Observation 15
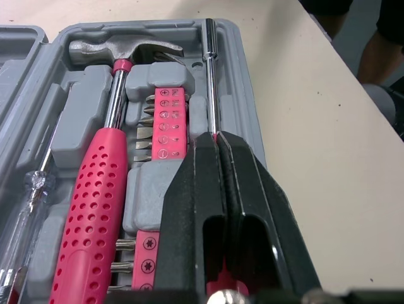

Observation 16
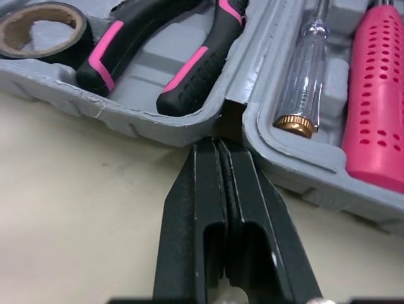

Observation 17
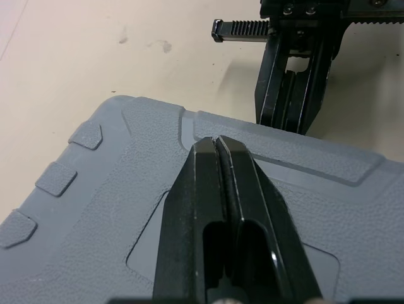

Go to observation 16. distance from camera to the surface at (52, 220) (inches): 3.4
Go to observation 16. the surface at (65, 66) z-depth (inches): 3.6
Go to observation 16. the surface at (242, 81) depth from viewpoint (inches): 3.3
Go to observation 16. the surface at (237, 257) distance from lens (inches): 2.4
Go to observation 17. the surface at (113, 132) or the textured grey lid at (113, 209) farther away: surface at (113, 132)
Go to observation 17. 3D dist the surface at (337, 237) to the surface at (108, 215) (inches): 3.3
